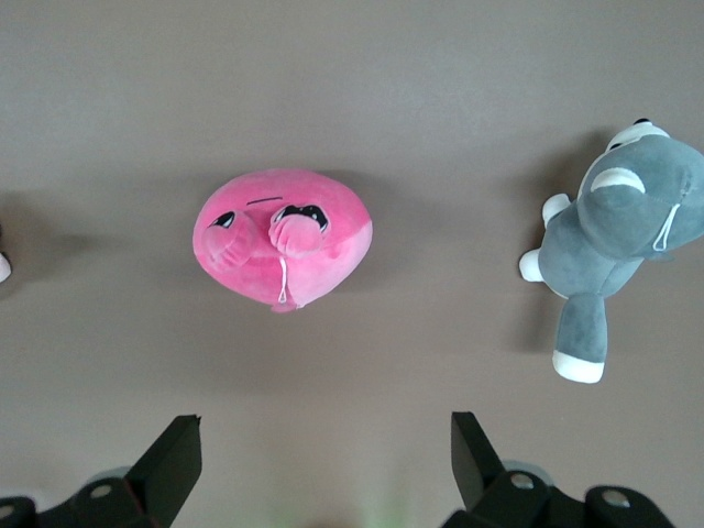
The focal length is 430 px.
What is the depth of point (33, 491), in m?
0.674
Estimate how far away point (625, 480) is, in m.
0.632
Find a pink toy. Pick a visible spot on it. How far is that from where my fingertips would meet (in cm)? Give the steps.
Where the fingertips would meet: at (326, 420), depth ≈ 16.4 cm
Pink toy: at (282, 233), depth ≈ 34.6 cm
Forward = object depth - fingertip depth = 34.6 - 16.4 = 18.2 cm
Right of the fingertips ≈ -4.8 cm
Down from the fingertips ≈ -8.6 cm
Distance = sqrt(forward^2 + right^2 + down^2) = sqrt(18.2^2 + (-4.8)^2 + (-8.6)^2) = 20.7 cm
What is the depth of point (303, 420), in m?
0.619
